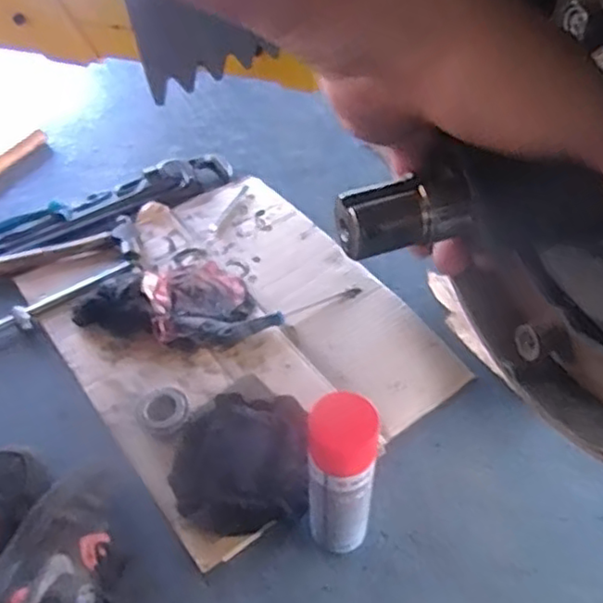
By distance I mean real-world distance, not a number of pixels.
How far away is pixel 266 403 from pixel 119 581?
263 millimetres

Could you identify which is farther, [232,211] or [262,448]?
[232,211]

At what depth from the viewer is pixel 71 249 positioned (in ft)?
3.481

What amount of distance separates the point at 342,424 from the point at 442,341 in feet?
1.203

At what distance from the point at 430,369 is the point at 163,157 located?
644mm

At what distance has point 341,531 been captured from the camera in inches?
27.37

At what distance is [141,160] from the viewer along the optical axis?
48.53 inches

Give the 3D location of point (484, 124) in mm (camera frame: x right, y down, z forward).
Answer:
(62, -60, 219)

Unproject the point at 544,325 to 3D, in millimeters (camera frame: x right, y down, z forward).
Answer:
(134, 13, 354)

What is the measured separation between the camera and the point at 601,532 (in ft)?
2.402

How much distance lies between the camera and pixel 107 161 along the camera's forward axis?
1.245 meters

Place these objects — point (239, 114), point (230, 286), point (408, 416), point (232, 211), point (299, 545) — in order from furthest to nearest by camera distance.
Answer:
point (239, 114) > point (232, 211) > point (230, 286) > point (408, 416) > point (299, 545)

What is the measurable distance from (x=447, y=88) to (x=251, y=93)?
116.9cm

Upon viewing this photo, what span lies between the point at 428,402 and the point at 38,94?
1400mm

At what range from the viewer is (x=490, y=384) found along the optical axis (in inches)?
34.19

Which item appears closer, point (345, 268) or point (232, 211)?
point (345, 268)

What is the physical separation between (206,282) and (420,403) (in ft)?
1.224

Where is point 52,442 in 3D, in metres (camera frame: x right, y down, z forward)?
(-0.314, 0.179, 0.837)

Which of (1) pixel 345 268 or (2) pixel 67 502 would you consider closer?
(2) pixel 67 502

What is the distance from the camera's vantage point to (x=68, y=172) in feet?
3.995

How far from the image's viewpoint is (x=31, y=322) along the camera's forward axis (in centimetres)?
97.1

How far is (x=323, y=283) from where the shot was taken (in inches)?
39.03

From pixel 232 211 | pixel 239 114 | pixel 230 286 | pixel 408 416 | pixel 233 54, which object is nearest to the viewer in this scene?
pixel 233 54
